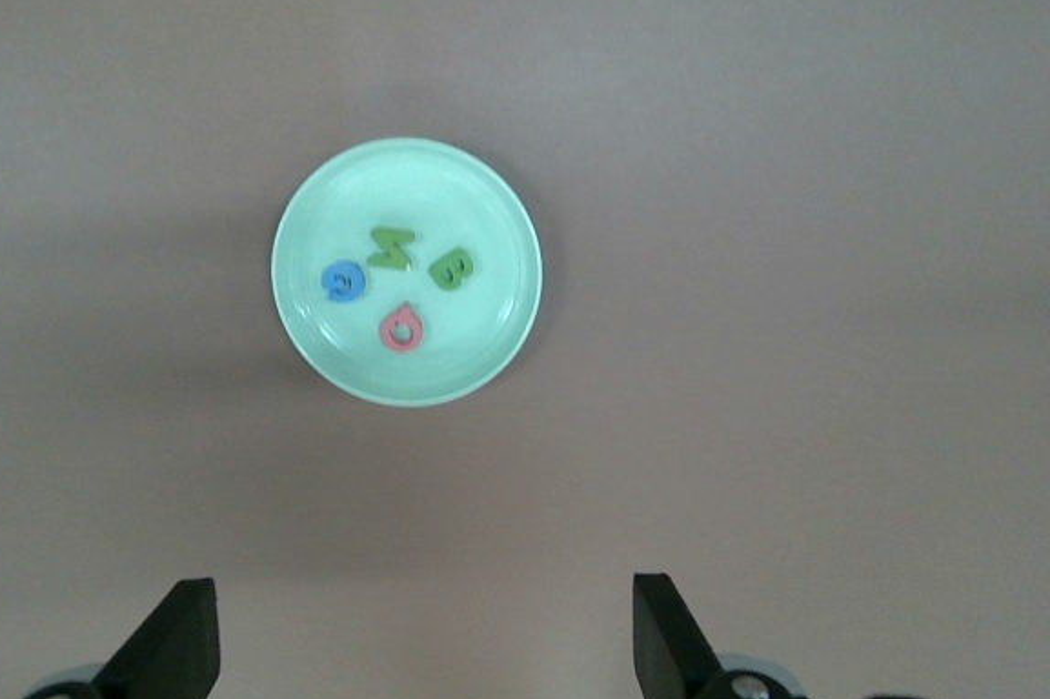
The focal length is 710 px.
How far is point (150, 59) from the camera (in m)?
0.505
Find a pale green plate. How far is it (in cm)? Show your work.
Position in the image: (408, 215)
Endpoints: (311, 176), (502, 368)
Size in the image = sqrt((502 - 311)^2 + (368 - 176)^2) = 271 px
Physical size: about 19.9 cm
Distance = focal length * physical size / size in the image = 710 * 19.9 / 271 = 52.1 cm
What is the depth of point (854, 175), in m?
0.523
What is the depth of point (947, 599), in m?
0.615
